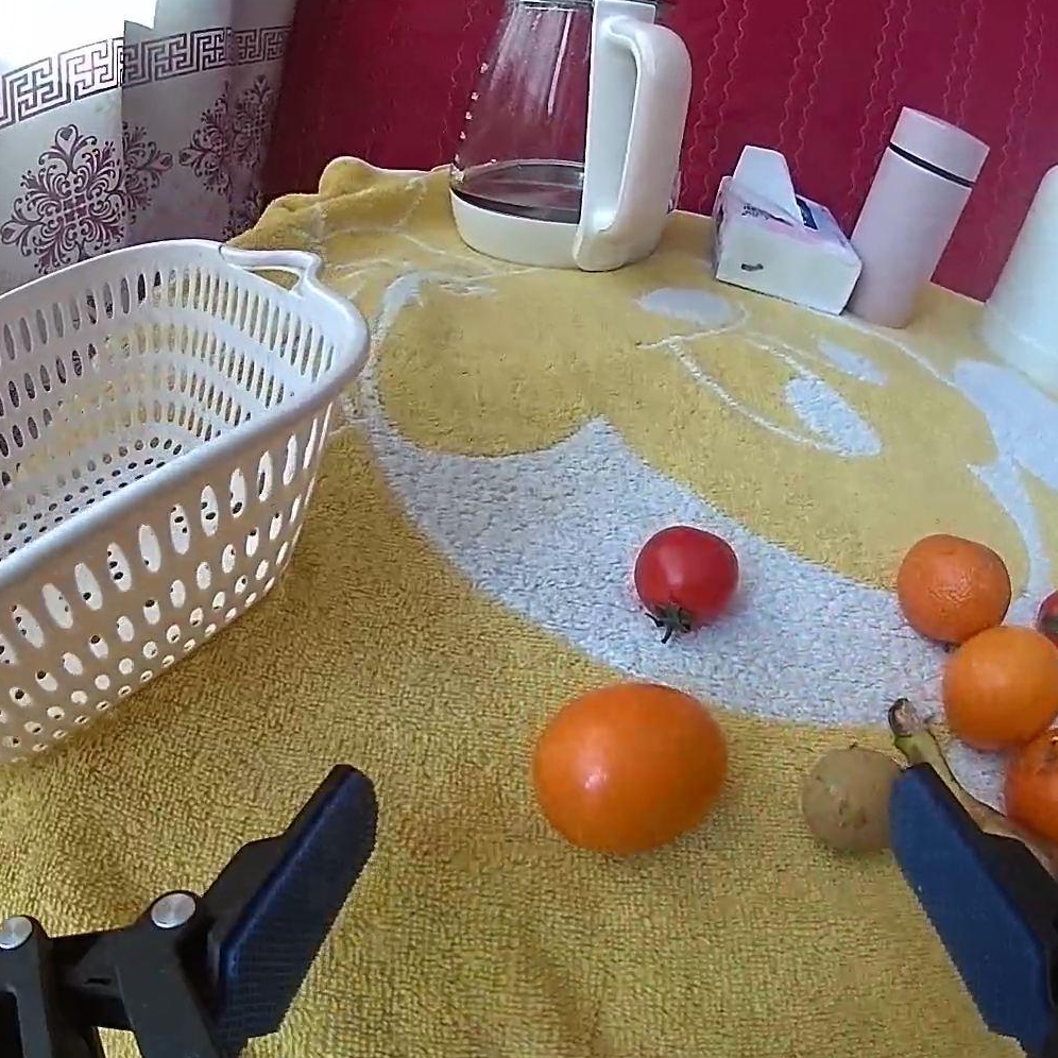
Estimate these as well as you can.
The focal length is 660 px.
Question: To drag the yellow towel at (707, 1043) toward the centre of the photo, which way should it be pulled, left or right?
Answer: Left.

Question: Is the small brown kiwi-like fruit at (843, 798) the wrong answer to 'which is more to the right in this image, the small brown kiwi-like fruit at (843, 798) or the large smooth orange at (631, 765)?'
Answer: No.

